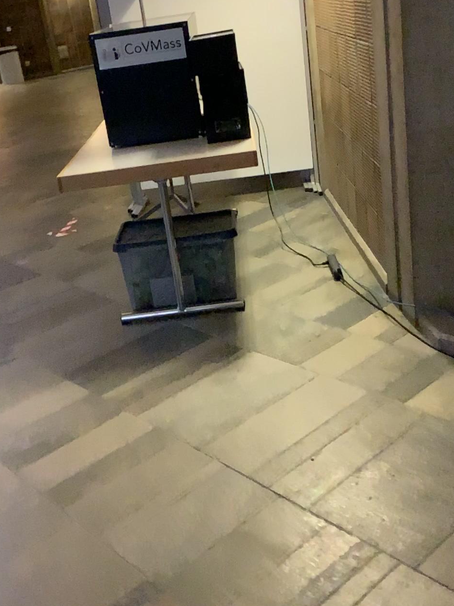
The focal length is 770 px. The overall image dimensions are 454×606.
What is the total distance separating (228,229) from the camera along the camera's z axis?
359 cm

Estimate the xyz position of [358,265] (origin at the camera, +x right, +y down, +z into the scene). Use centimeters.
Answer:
(65, -19, 381)

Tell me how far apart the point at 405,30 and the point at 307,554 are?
181cm

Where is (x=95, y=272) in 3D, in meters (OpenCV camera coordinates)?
(-0.73, -0.17, 4.21)

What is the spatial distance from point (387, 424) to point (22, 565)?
1185 millimetres

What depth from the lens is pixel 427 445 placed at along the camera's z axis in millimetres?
2371

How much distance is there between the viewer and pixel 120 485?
2.38 m

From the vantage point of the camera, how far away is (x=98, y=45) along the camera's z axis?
3.44 m

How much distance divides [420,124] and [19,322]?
6.77 ft

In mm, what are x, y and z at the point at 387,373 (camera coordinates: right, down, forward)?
(578, 253, 2798)

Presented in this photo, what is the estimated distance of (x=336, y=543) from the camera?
2034 mm

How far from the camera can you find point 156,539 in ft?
7.00

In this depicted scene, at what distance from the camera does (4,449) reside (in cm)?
266

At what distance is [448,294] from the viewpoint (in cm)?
297

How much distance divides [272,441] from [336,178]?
7.75ft

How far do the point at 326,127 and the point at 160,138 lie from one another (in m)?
1.32

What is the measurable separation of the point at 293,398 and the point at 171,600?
968mm

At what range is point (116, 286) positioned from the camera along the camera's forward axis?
13.0 feet
